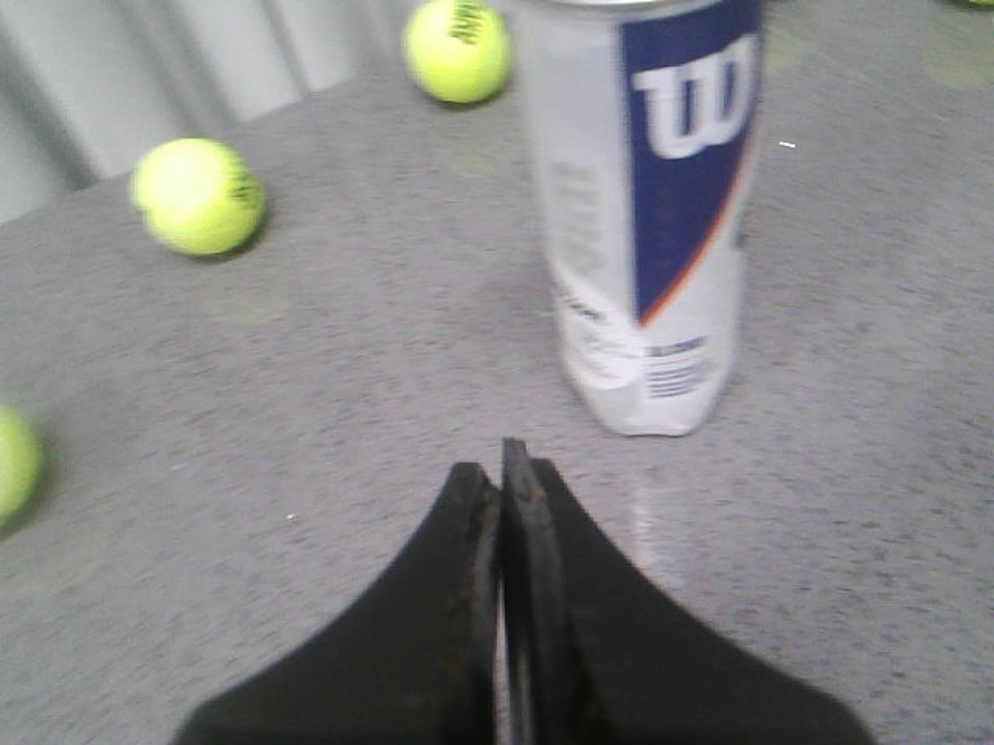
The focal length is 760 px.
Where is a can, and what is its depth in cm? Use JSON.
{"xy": [640, 89], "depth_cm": 20.0}
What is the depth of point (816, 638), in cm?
28.1
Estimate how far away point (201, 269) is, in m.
0.481
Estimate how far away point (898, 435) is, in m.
0.326
